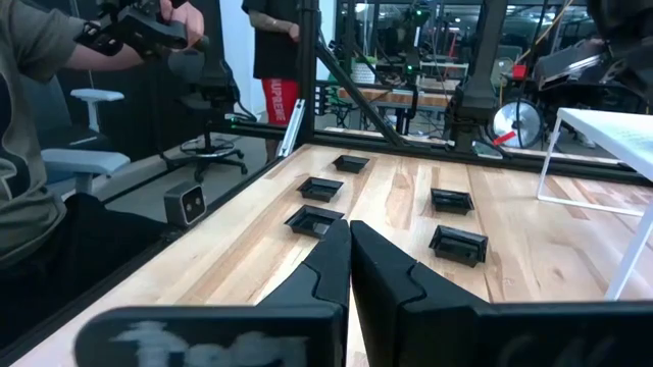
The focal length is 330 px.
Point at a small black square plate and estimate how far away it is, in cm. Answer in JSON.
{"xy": [311, 220], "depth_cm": 44.9}
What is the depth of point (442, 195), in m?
0.545
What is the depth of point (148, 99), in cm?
311.3
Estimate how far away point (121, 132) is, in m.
2.995
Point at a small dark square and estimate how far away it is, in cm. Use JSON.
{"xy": [348, 163], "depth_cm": 67.6}
